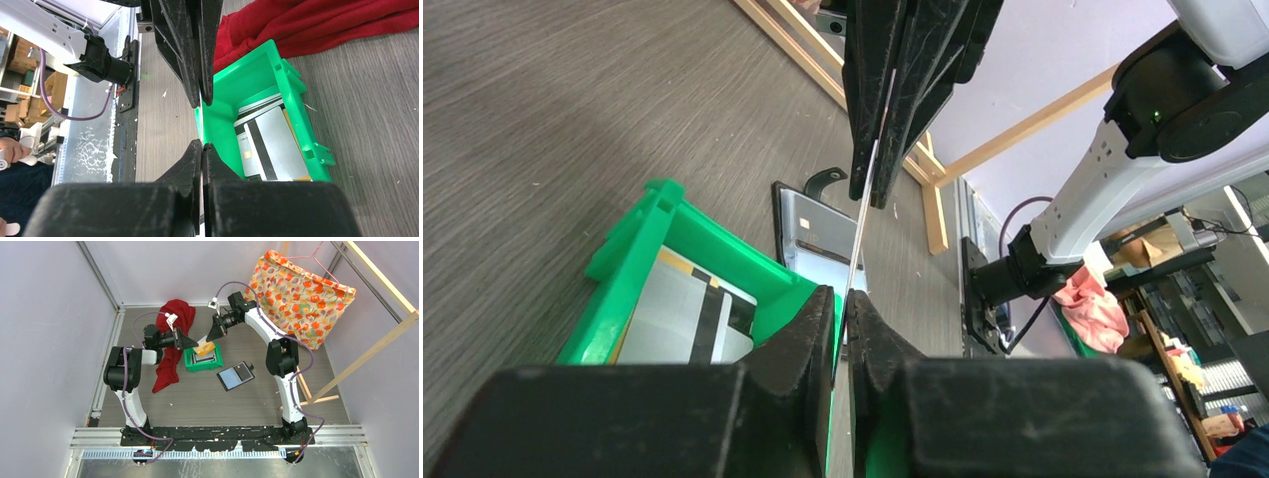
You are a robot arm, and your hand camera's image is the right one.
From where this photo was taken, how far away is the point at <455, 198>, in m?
I'd say 0.201 m.
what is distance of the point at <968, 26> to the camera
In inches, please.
Roughly 6.8 in from the viewpoint.
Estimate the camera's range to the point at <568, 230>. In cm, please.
Close to 23.5 cm.
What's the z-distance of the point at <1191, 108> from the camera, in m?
About 0.340 m.
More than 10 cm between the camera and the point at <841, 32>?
yep
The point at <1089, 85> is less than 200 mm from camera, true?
nope
